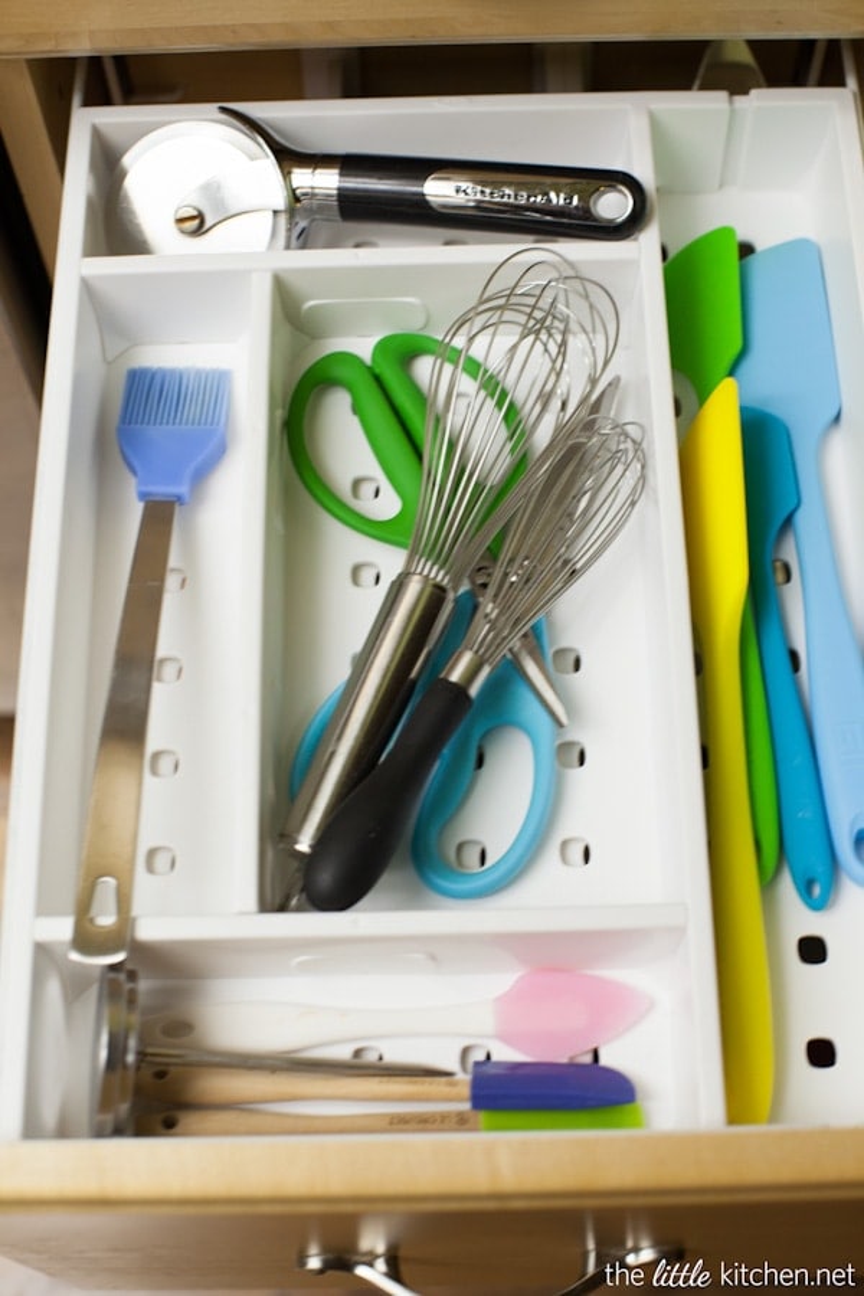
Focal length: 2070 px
What is the distance between the camera and the blue silicone basting brush?
[1] 17.9 inches
[2] 33.1 inches
-> [2] 33.1 inches
What is the distance between the camera and the point at (190, 892)?
[1] 31.2 inches
[2] 65.2 inches
-> [1] 31.2 inches
What is the distance between the camera and the small wire whisk at (451, 517)?
[1] 22.3 inches
[2] 46.1 inches
[3] 15.6 inches
[4] 32.1 inches
-> [4] 32.1 inches
What is the distance between the camera and the green silicone spatula at (693, 386)?
[1] 52.4 inches
[2] 34.8 inches
-> [2] 34.8 inches
What is the distance between the camera and the pizza cutter?
[1] 17.4 inches
[2] 33.4 inches
[3] 63.9 inches
-> [2] 33.4 inches
What is the distance between the camera and the pink silicone spatula at (509, 1020)?
[1] 17.3 inches
[2] 30.5 inches
-> [2] 30.5 inches
If I'm looking through this camera, how far away is the point at (138, 506)?
[1] 50.3 inches
[2] 33.7 inches
[3] 75.1 inches
-> [2] 33.7 inches
How far from the small wire whisk at (451, 517) is the blue silicone basting brush at (164, 480)?
[1] 4.7 inches
[2] 2.9 inches
-> [1] 4.7 inches
